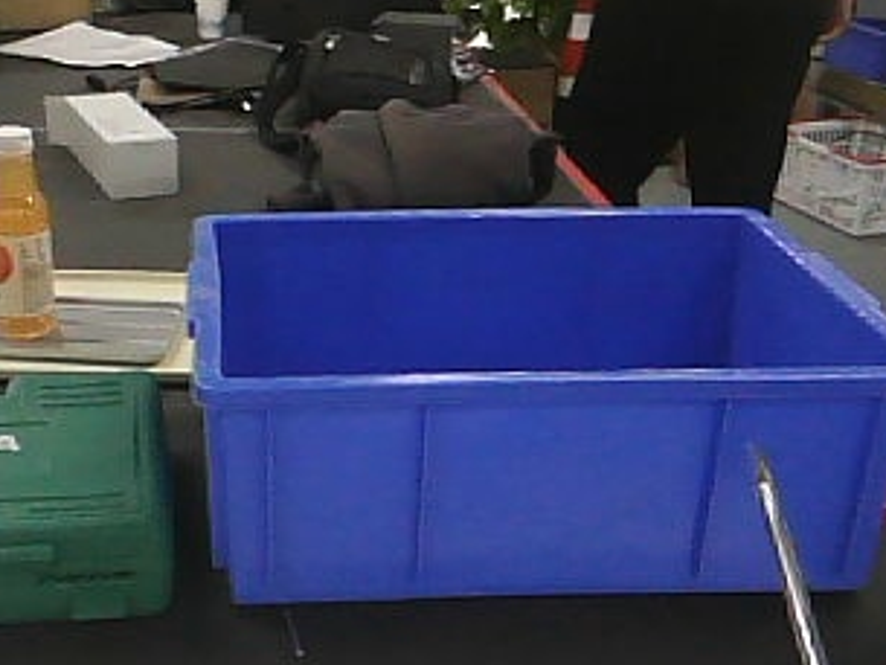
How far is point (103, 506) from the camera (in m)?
0.960
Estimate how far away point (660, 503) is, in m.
0.944
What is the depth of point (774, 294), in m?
1.110
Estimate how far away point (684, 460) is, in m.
0.925
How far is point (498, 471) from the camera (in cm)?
92.9
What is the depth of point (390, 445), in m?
0.921
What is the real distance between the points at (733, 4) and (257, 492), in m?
1.799
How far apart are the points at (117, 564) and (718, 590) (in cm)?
40.8
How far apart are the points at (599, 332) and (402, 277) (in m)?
0.178
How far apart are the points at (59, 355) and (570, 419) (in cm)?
56.5
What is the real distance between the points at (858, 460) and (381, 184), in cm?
76.5
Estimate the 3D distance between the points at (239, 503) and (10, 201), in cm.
52.0
